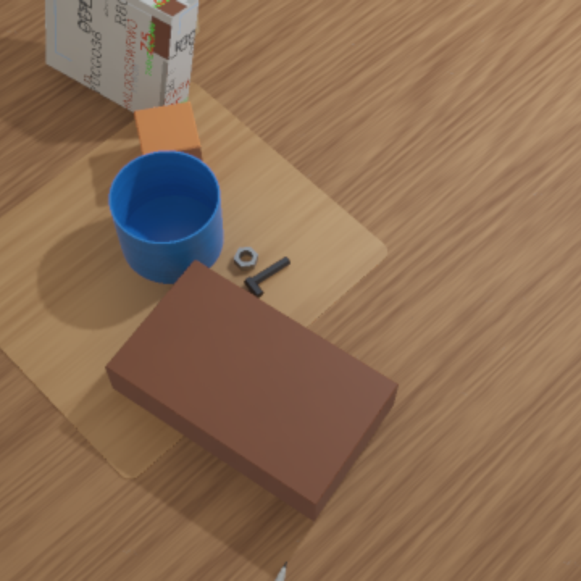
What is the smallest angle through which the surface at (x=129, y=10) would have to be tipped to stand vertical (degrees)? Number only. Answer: 16
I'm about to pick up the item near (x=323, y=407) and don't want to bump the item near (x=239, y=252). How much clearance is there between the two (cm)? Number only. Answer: 2.7
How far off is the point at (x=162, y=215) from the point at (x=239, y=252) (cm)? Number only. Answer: 7.1
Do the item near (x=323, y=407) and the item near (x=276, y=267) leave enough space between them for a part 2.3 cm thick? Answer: no
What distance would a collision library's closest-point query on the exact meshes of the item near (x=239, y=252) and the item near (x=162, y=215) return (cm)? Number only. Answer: 1.3
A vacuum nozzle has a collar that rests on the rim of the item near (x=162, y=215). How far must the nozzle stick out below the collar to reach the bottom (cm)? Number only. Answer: 5.7
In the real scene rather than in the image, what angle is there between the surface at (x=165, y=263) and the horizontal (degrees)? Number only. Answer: 89
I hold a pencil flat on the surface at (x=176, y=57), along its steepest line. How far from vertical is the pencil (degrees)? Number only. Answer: 1
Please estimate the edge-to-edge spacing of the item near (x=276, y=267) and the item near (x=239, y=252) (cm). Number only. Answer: 0.6
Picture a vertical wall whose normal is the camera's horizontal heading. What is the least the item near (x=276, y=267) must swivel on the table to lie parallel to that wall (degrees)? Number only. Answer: 36
